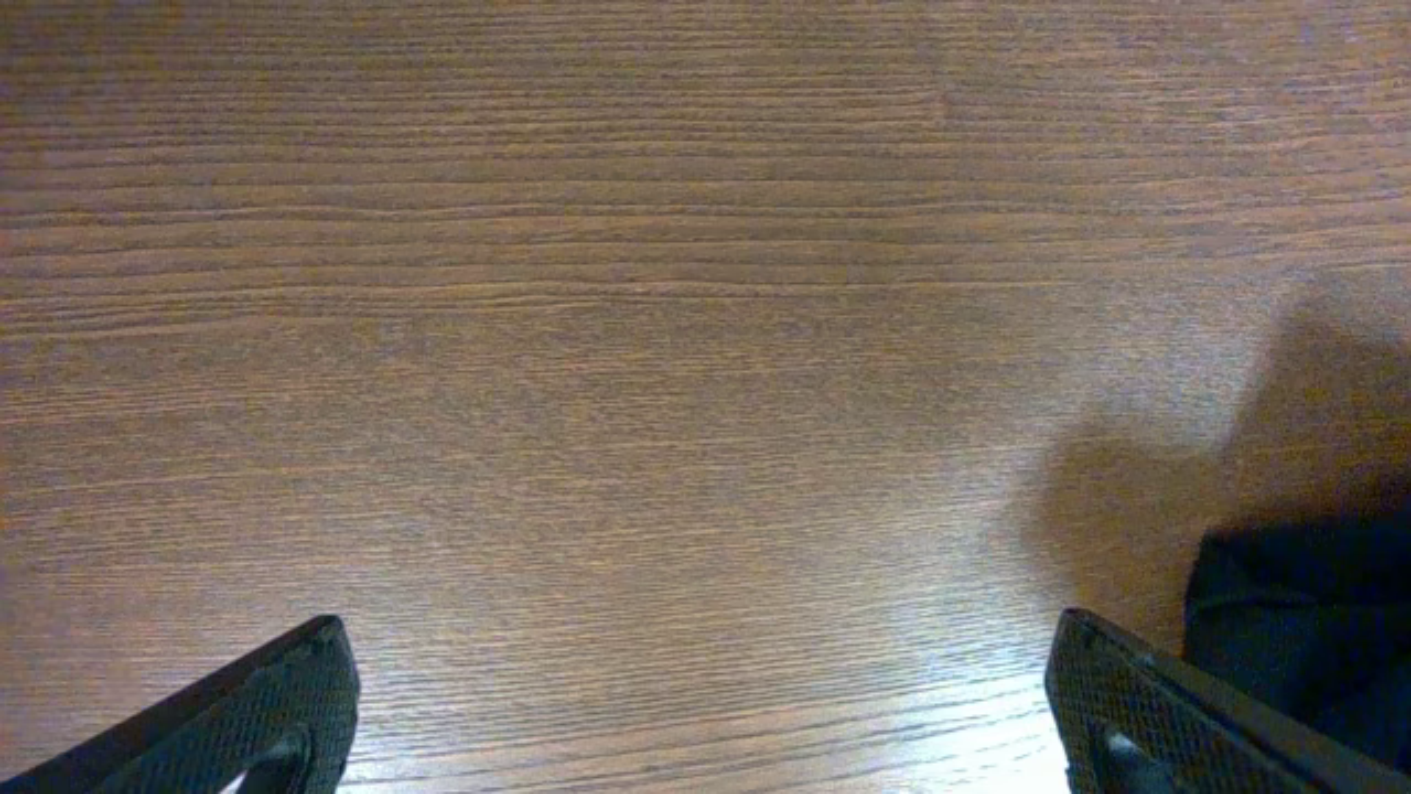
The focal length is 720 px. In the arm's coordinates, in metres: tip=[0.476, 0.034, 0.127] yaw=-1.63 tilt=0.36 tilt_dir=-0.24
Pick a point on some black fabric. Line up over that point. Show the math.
Black fabric: at (1301, 585)
Spot straight below the gripper: (675, 462)
Gap right in the picture: about 0.219 m
Gap up in the picture: about -0.045 m
Picture right, in the arm's axes = (cos(yaw), sin(yaw)) = (cos(-1.63), sin(-1.63)) = (-0.059, -0.998)
Picture up, in the arm's axes = (-sin(yaw), cos(yaw)) = (0.998, -0.059)
Move = gap right * picture right + gap up * picture up = 0.219 * (-0.059, -0.998) + (-0.045) * (0.998, -0.059) = (-0.058, -0.216) m
Goal = tip + move = (0.476, 0.034) + (-0.058, -0.216) = (0.418, -0.182) m
Distance to move = sqrt((-0.058)^2 + (-0.216)^2) = 0.224 m
Already lined up (within 0.02 m)? 0.224 >= 0.02, so no
